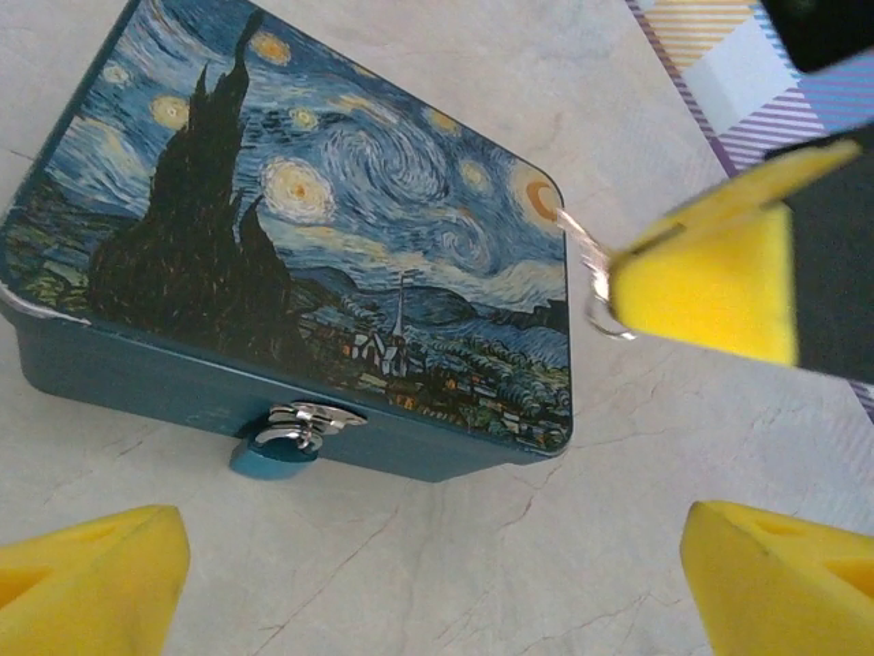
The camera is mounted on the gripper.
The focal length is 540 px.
When the gripper slides sideways to push the tiny blue padlock at <268, 453>, which side of the gripper leads, left or right, from the camera's view?
Answer:
left
Do you disagree or agree: the gripper isn't to the left of the tiny blue padlock at <268, 453> in the wrist camera image.
Answer:
agree
